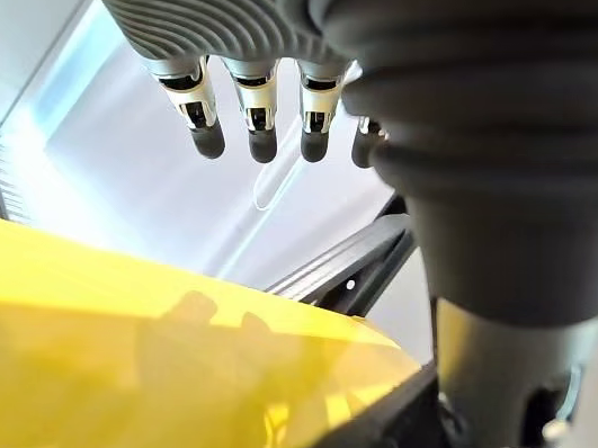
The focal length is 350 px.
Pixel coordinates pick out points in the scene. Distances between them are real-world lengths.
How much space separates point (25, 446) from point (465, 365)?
9.2 cm

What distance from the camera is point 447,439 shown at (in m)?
0.092

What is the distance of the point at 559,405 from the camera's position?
76 mm

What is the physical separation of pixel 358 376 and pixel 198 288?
3.57 inches

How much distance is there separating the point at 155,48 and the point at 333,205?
2.623 feet

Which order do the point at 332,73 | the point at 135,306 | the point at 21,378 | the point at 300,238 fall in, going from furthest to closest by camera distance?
the point at 300,238 > the point at 332,73 > the point at 135,306 > the point at 21,378

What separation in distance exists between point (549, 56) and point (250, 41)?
71mm

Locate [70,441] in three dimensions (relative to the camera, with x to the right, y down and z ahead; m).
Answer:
(-0.049, 0.046, 0.072)

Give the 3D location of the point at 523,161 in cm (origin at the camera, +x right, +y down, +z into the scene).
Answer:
(3.4, -0.9, 5.6)

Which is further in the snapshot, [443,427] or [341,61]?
[341,61]

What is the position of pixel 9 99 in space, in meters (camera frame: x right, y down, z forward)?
(-1.417, -0.610, 1.676)

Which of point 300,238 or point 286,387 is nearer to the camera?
point 286,387

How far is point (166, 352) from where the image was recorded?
10.9 cm

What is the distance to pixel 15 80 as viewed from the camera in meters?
1.649

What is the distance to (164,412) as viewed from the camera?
9.2cm

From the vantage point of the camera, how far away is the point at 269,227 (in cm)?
98.9

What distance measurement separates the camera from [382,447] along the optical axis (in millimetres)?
85

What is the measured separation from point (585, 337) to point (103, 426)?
0.102 m

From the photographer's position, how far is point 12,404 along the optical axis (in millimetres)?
71

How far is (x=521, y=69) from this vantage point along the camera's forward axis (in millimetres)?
51

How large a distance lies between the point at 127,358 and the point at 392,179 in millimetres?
87

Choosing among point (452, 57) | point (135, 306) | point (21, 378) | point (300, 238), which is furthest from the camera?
point (300, 238)
